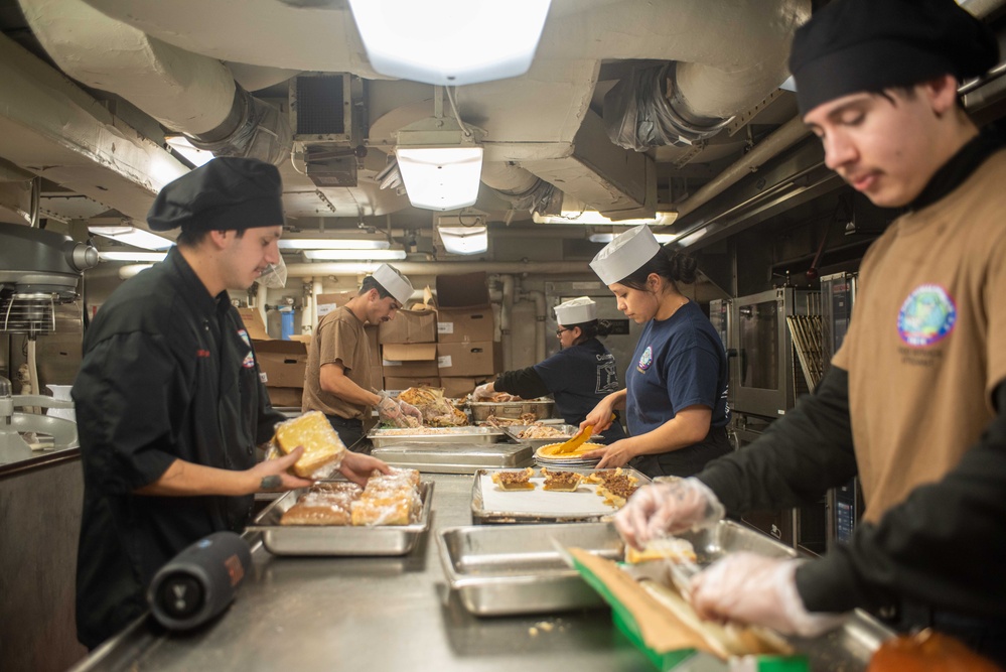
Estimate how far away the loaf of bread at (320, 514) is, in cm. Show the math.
Opposite edges: (281, 515), (351, 516)
Physical size ≈ 18.2 cm
Size in the image = √((351 − 281)² + (516 − 515)²) = 70 px
Focal length ≈ 610 px
Depth = focal length × physical size / size in the image = 610 × 18.2 / 70 = 158.6 cm
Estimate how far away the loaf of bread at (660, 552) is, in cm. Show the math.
Opposite edges: (624, 552), (694, 549)
Physical size ≈ 14.2 cm
Size in the image = √((694 − 624)² + (552 − 549)²) = 70 px
Depth = focal length × physical size / size in the image = 610 × 14.2 / 70 = 123.7 cm
